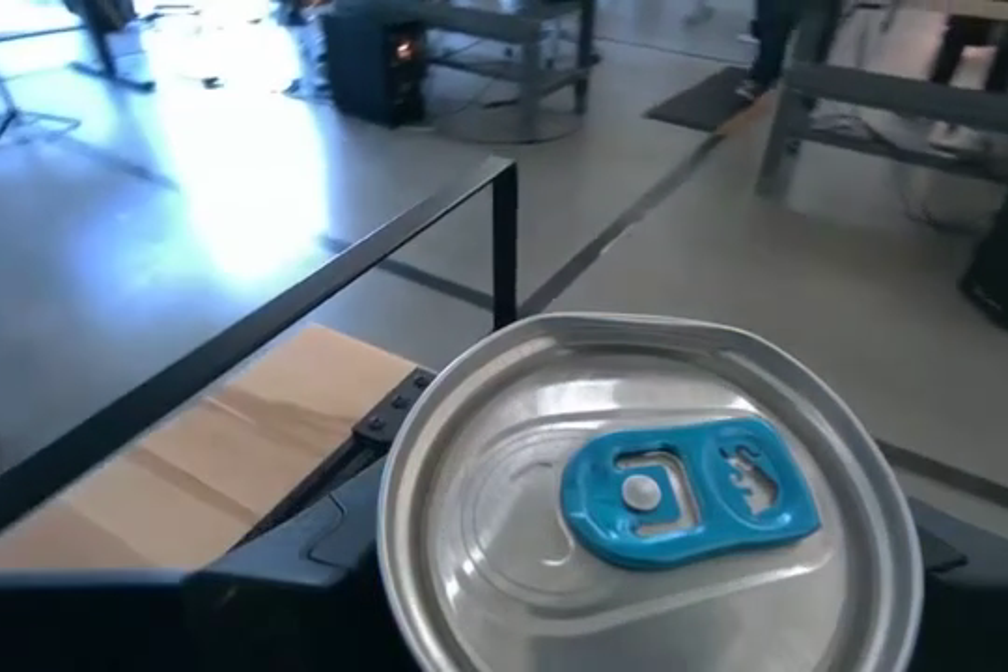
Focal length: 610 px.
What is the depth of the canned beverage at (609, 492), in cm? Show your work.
Actual span ~ 6.1 cm
Opposite edges: (381, 492), (900, 492)
Span in pixels = 900 - 381 = 519 px
Depth = focal length * actual span / span in pixels = 610 * 6.1 / 519 = 7.2 cm
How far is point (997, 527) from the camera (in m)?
1.344
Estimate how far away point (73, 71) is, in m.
3.374
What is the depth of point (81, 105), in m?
3.084
